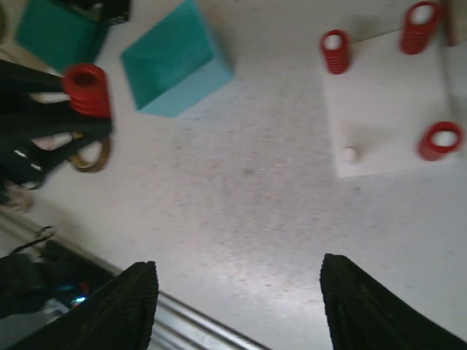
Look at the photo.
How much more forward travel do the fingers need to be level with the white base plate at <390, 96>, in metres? 0.259 metres.
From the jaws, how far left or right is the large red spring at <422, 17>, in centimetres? 17.3 centimetres right.
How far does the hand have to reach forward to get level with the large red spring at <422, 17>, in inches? 9.2 inches.
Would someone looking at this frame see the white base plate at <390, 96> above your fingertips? Yes.
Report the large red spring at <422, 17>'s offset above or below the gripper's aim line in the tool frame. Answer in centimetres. 8.5 centimetres up.
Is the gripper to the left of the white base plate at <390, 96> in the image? Yes.
